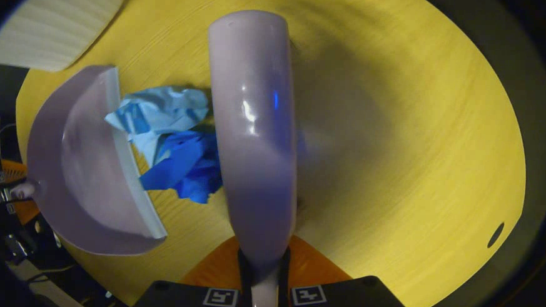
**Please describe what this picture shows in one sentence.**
A gripper with orange fingers holds a long, glossy, pale lilac object above a yellow wooden tabletop, on which a lilac dustpan lies beside crumpled light blue and dark blue material.

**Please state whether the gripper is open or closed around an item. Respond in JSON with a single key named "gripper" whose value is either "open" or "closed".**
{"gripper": "closed"}

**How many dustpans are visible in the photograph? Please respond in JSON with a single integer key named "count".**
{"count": 1}

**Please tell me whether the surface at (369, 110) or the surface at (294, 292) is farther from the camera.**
surface at (369, 110)

